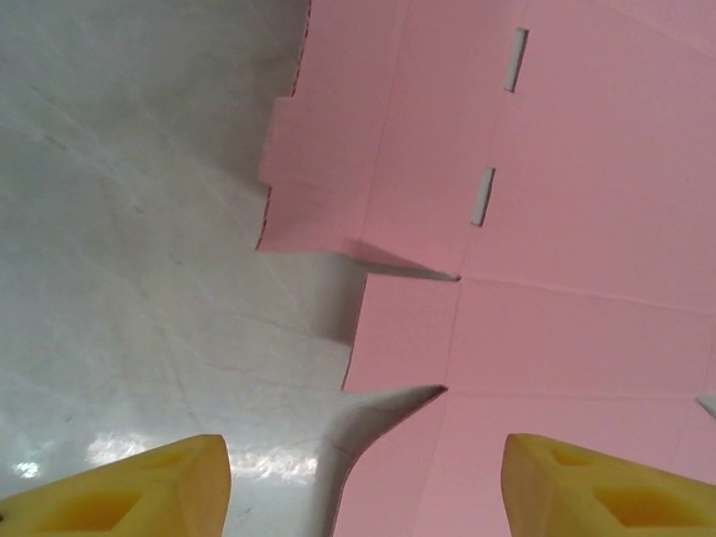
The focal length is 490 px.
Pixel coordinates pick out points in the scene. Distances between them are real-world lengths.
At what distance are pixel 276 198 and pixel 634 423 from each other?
0.194 meters

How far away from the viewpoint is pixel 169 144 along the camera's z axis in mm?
129

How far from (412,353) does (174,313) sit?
0.256 feet

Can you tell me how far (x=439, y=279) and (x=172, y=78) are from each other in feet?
0.334

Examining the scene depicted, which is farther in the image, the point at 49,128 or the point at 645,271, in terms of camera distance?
the point at 645,271

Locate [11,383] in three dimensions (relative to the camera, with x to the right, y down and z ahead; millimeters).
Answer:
(-89, 30, 126)

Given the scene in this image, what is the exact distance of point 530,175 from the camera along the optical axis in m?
0.173

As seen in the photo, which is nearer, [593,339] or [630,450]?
[593,339]

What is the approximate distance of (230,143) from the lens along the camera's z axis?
134 millimetres

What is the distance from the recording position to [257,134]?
0.136 metres

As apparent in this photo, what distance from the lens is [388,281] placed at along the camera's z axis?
159mm

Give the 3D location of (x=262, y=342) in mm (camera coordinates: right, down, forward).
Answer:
(-29, 22, 149)

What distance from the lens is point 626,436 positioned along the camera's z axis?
0.222 meters

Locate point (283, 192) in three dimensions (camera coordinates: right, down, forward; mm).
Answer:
(-21, -22, 141)

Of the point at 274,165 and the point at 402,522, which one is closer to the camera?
the point at 274,165

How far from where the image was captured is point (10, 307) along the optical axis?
0.122 m

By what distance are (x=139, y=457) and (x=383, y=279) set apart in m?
0.094

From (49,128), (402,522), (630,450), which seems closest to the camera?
(49,128)

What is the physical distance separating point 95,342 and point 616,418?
0.211m

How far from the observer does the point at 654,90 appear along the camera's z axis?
188mm

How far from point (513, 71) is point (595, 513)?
14.2 cm

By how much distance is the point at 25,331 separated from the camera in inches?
4.89

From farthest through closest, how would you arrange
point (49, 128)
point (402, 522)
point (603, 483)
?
point (402, 522), point (49, 128), point (603, 483)
